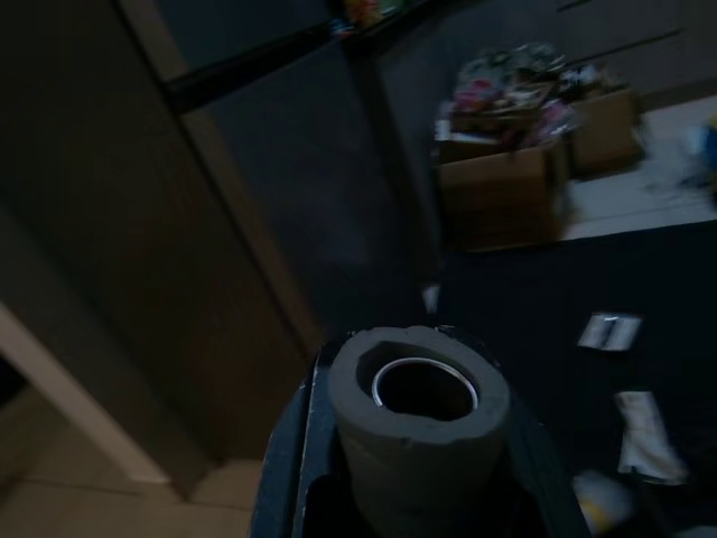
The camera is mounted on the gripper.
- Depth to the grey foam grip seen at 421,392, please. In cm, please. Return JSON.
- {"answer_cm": 7.3}
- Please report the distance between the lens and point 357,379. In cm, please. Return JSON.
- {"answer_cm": 7.0}
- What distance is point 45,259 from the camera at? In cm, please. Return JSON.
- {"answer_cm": 94.8}
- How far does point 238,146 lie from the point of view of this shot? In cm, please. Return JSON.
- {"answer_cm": 69.7}
